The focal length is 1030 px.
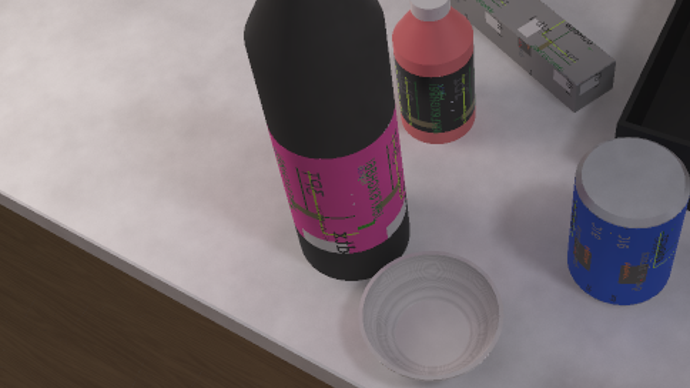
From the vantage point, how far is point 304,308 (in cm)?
78.4

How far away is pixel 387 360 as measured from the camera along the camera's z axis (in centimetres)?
73.0

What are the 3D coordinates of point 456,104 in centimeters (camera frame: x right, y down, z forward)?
(9.0, -7.1, 82.3)

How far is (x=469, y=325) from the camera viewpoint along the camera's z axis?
0.754 m

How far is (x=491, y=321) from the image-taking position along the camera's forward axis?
0.738 meters

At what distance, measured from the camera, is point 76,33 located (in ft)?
3.242

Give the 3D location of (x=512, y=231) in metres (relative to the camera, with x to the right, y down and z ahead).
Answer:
(0.129, 0.029, 0.802)

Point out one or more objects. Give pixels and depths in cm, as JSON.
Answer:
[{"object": "box", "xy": [525, 27], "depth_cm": 87.4}, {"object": "bottle", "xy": [435, 66], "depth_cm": 78.0}, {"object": "can", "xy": [626, 220], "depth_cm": 66.9}]

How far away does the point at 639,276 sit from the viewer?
2.352 ft

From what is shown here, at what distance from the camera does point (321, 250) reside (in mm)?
767

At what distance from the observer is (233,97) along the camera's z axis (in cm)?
91.6
